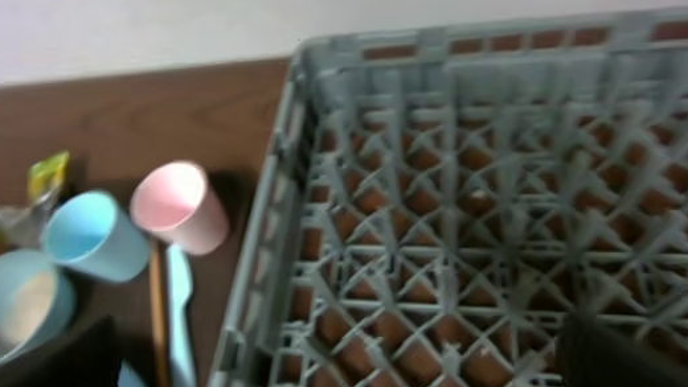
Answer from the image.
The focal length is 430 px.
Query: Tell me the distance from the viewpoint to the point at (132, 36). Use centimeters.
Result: roughly 61.3 cm
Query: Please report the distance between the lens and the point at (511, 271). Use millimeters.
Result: roughly 386 mm
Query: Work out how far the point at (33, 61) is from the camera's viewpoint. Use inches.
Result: roughly 26.6 in
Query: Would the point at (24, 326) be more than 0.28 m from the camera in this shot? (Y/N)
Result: Y
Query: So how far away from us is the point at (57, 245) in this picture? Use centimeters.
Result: roughly 42.0 cm
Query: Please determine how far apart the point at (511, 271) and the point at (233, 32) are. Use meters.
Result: roughly 0.468 m
